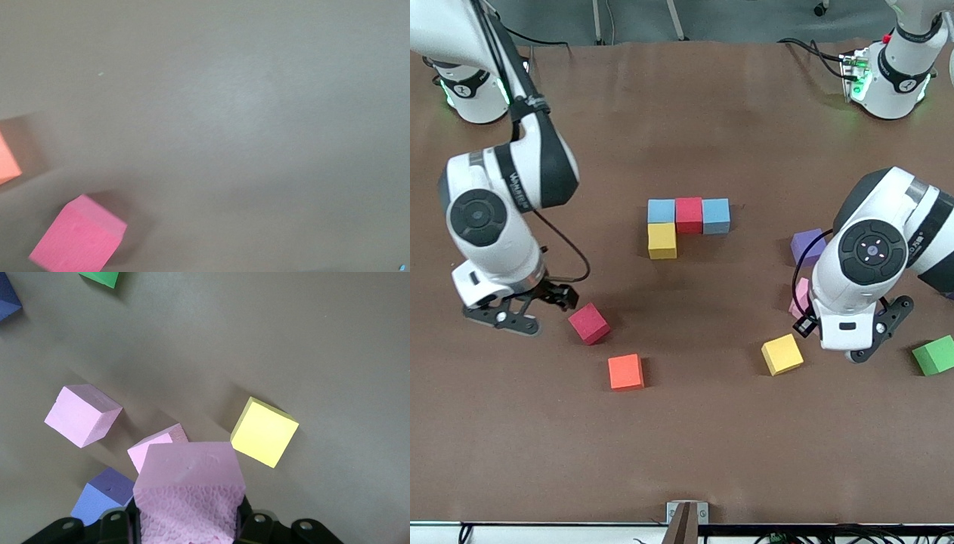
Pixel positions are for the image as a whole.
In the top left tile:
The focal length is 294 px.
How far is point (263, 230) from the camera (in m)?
0.332
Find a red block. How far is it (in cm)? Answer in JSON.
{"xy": [78, 241], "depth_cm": 26.1}
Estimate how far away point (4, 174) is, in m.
0.275
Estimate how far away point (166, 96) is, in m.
0.310
